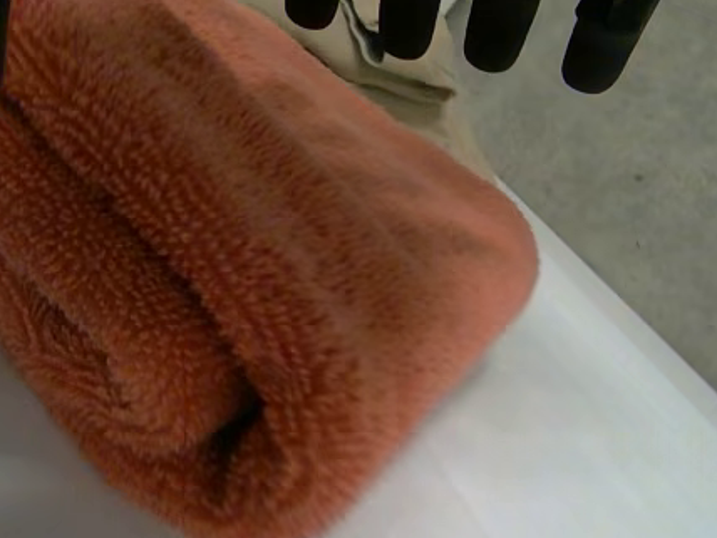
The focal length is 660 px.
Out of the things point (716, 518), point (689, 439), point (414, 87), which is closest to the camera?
point (716, 518)

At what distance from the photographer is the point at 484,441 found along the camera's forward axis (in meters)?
0.225

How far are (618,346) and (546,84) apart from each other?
0.440 metres

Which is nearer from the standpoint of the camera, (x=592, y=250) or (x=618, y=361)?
(x=618, y=361)

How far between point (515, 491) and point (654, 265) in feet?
1.831

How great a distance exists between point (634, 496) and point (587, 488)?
0.121ft

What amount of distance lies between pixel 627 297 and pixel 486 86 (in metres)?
0.327

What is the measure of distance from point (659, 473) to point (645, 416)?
69 millimetres

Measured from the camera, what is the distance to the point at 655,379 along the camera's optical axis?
46.9cm

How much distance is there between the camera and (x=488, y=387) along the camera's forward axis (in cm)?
25.9

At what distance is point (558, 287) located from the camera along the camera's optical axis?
51.1 centimetres

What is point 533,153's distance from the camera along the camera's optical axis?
815 mm

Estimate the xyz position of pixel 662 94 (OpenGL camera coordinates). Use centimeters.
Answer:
(31.6, 18.2, -73.3)

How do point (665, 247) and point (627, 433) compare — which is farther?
point (665, 247)

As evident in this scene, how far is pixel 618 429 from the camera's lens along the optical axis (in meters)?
0.329

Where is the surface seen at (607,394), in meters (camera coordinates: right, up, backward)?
(0.130, -0.067, -0.362)

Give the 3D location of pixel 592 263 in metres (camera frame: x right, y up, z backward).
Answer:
(0.250, 0.005, -0.745)

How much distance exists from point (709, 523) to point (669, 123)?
0.516 metres

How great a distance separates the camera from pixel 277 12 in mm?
499

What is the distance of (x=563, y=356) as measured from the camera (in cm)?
36.3

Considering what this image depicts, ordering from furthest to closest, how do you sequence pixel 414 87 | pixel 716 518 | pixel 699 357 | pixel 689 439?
1. pixel 699 357
2. pixel 414 87
3. pixel 689 439
4. pixel 716 518

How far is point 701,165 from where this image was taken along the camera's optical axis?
0.697 m
